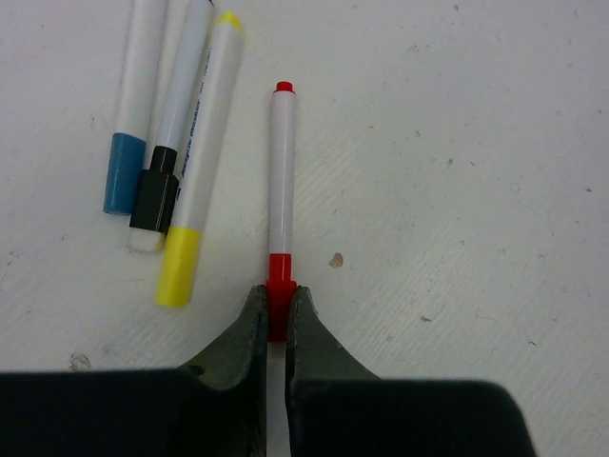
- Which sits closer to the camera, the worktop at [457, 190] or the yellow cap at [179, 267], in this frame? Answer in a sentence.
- Between the worktop at [457, 190] and the yellow cap at [179, 267], the one that comes first in depth is the yellow cap.
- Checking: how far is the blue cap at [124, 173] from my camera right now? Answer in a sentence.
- The blue cap at [124, 173] sits 14.0 centimetres from the camera.
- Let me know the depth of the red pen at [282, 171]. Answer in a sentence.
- The distance from the camera to the red pen at [282, 171] is 15.2 centimetres.
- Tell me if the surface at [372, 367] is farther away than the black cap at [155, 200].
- no
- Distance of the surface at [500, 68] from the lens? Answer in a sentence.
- The z-distance from the camera to the surface at [500, 68] is 18.2 centimetres.
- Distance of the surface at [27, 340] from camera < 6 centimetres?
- no
